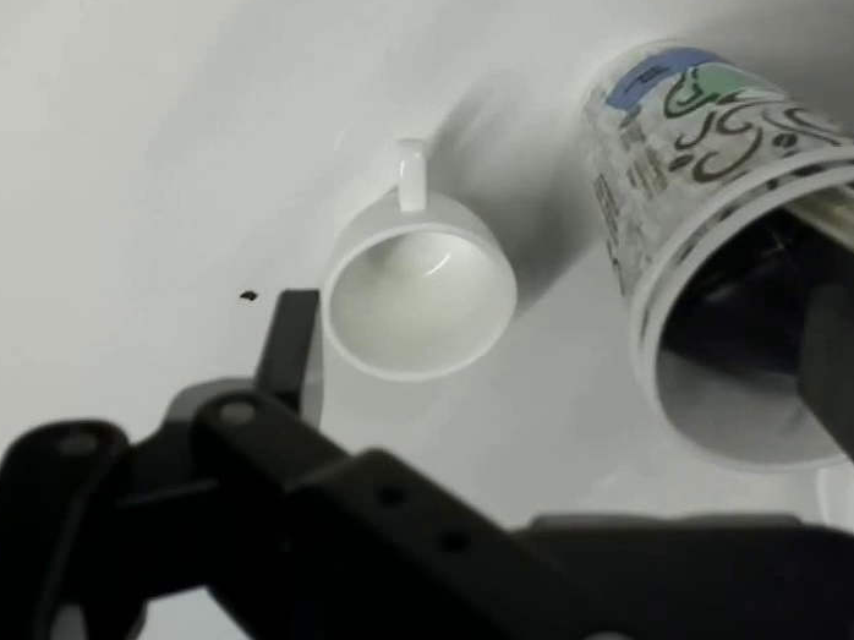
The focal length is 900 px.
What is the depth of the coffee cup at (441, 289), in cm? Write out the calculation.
True size ≈ 6.3 cm
Edges: (346, 228), (505, 331)
Size in pixels = sqrt((505 - 346)^2 + (331 - 228)^2) = 189 px
Distance from the camera = focal length * true size / size in pixels = 900 * 6.3 / 189 = 30.0 cm
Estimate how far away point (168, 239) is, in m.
0.33
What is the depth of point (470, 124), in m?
0.31
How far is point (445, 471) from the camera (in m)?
0.40
